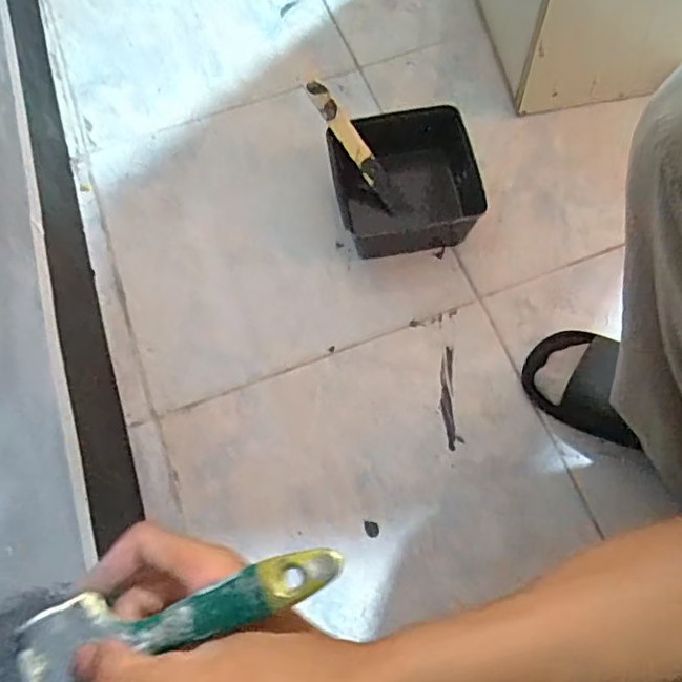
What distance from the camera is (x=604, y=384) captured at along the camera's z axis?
63.2cm

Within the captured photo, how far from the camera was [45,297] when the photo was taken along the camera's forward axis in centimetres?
57.9

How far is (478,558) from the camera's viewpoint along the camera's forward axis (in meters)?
0.598

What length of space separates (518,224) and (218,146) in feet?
1.319

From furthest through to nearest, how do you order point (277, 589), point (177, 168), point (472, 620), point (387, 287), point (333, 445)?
point (177, 168) > point (387, 287) > point (333, 445) > point (472, 620) > point (277, 589)

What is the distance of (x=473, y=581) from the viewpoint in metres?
0.591

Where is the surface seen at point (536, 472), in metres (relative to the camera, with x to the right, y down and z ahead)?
(0.205, 0.137, 0.625)

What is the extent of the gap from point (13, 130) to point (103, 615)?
20.87 inches

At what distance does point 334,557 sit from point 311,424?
388mm

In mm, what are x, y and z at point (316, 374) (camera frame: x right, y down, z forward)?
(-27, 38, 674)

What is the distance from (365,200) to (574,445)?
370 millimetres

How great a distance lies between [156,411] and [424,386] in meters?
0.298

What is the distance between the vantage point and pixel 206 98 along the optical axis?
0.839 metres

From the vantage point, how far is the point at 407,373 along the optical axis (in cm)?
66.8

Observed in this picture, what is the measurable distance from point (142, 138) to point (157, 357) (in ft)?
1.038

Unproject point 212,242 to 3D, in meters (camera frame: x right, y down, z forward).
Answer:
(-0.157, -0.121, 0.738)

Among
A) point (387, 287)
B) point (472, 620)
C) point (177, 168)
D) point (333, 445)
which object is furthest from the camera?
point (177, 168)

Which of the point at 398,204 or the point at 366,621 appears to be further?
the point at 398,204

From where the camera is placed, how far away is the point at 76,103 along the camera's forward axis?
827mm

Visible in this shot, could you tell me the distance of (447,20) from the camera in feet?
2.841

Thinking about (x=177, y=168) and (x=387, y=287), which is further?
(x=177, y=168)

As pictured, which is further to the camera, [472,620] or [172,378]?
[172,378]

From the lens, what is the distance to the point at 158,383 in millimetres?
684
